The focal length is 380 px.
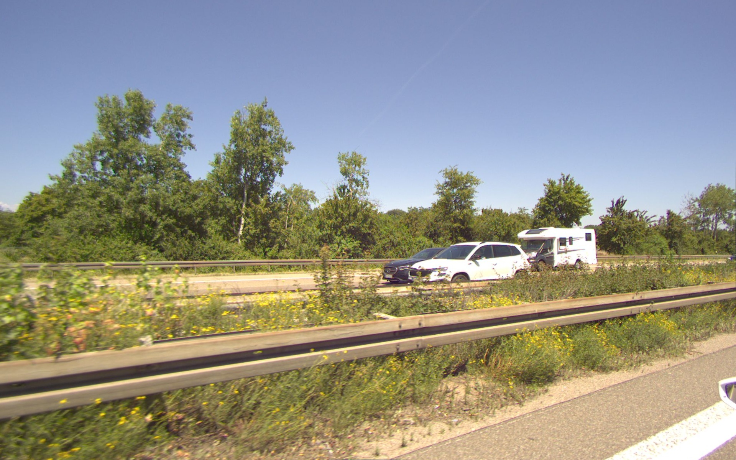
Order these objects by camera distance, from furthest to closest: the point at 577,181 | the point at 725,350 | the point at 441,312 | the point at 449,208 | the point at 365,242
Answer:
the point at 577,181
the point at 449,208
the point at 365,242
the point at 725,350
the point at 441,312

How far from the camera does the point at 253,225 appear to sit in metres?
25.0

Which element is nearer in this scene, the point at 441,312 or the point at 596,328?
the point at 441,312

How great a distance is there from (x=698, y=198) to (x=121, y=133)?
76.7 m

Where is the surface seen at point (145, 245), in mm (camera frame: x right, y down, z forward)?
(-13058, 699, 21890)

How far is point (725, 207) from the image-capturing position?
210 feet

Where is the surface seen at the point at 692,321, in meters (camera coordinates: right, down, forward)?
(5.16, 1.37, 6.05)

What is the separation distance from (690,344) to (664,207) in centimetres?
6285

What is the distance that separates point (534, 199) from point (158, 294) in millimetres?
45316

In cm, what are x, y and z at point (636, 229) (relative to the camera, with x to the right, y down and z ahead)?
(3466, -46, 4930)

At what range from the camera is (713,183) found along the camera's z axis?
62854mm

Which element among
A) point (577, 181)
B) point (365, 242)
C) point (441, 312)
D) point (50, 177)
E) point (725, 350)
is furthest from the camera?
point (577, 181)

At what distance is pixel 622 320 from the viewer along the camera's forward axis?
211 inches

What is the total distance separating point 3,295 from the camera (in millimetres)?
2428

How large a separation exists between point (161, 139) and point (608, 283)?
26251 millimetres

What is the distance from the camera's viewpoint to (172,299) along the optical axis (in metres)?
3.87

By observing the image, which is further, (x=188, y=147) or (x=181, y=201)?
(x=188, y=147)

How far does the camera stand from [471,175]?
109 feet

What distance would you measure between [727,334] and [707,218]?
82493mm

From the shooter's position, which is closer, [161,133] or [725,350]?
[725,350]

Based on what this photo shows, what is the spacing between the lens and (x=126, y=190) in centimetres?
2080

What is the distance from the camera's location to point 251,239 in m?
25.3

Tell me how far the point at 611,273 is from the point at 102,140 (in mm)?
25183
